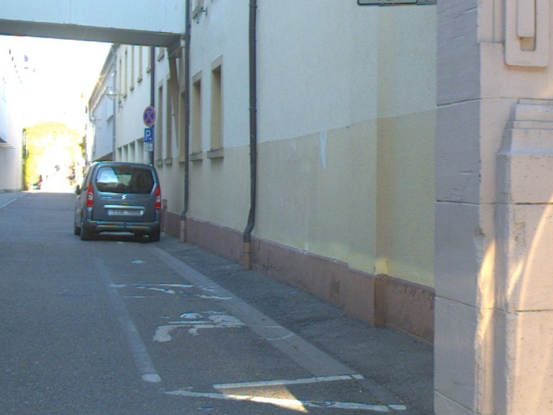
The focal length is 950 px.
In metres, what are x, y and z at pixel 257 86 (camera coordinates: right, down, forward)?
(-0.28, -1.69, 13.93)

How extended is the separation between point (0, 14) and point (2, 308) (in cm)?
1266

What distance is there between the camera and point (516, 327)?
3.15 m

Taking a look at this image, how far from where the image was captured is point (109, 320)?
28.3 feet

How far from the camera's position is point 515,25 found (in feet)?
10.5

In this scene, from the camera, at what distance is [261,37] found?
13.8m

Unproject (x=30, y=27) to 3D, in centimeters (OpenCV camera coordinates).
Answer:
(-550, -386, 2211)

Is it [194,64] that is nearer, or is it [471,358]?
[471,358]

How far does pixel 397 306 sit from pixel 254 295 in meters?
3.15

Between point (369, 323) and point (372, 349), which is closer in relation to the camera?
point (372, 349)

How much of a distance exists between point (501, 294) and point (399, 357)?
3.49 metres

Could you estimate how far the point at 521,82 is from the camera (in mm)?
3225

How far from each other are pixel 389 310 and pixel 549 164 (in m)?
5.11

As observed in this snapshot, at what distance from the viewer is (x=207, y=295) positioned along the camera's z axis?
10774mm

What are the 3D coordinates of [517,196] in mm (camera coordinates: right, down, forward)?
(810, -34, 3136)

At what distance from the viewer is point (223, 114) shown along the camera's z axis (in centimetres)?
1834

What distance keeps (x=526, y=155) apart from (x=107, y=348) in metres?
4.73

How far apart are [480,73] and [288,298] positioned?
7.03 meters

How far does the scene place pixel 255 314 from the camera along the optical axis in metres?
9.24

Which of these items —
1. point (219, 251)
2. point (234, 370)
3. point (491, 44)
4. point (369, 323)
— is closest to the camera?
point (491, 44)

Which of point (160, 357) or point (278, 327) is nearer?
point (160, 357)

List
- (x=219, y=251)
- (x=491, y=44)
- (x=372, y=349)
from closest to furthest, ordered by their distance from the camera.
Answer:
(x=491, y=44) < (x=372, y=349) < (x=219, y=251)

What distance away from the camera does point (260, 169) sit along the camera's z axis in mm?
13956
